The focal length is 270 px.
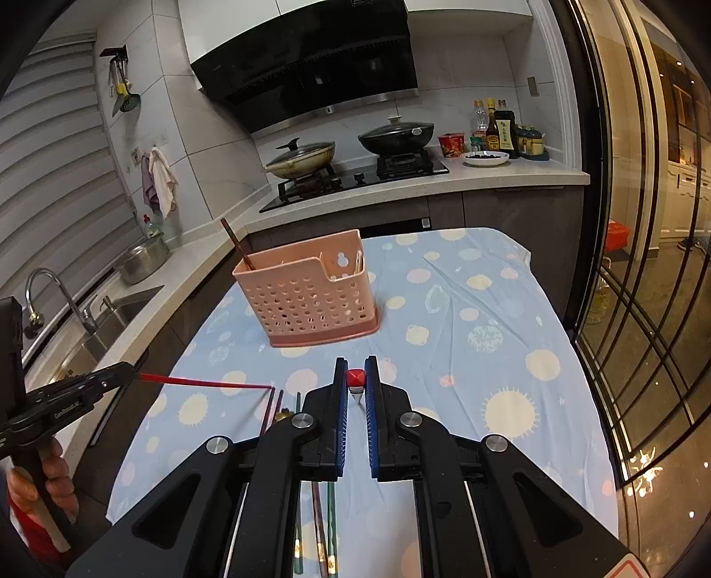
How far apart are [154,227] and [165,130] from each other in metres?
0.448

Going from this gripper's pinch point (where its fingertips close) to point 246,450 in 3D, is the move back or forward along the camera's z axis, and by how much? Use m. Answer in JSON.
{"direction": "back", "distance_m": 0.061}

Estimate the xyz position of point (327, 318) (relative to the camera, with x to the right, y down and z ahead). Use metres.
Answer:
(-0.044, 0.028, 0.398)

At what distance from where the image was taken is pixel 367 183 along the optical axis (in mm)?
931

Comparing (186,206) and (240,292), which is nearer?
(240,292)

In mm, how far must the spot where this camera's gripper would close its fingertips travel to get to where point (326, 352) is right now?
281

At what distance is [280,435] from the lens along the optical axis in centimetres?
7.0

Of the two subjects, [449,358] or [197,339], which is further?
[197,339]

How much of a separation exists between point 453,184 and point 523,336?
0.624m

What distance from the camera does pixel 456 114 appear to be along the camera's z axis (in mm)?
1086

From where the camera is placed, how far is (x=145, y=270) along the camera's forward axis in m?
0.843

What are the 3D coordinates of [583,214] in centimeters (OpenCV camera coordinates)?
(86.0, -32.4, 75.0)

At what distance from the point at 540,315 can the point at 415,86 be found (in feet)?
3.888

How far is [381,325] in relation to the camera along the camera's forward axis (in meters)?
0.423

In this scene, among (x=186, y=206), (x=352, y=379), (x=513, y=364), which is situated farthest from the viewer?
(x=186, y=206)

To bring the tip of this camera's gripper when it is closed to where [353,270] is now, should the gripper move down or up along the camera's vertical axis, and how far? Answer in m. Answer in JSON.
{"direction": "up", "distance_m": 0.081}

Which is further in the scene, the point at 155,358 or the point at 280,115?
the point at 280,115

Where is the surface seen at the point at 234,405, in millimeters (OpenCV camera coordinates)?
(-180, 155, 353)

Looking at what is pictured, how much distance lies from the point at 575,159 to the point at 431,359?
1.008 m

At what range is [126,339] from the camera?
0.483m

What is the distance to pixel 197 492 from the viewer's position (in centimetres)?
4.4

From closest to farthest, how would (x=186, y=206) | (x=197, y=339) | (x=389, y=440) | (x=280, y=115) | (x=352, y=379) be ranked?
(x=389, y=440) < (x=352, y=379) < (x=197, y=339) < (x=186, y=206) < (x=280, y=115)

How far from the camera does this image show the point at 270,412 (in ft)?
1.095

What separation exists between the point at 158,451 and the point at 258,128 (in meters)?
1.446

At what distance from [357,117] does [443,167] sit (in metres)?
0.589

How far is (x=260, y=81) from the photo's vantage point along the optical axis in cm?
85.4

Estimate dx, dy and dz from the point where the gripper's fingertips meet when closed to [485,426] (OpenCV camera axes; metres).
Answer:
(0.137, 0.101, 0.122)
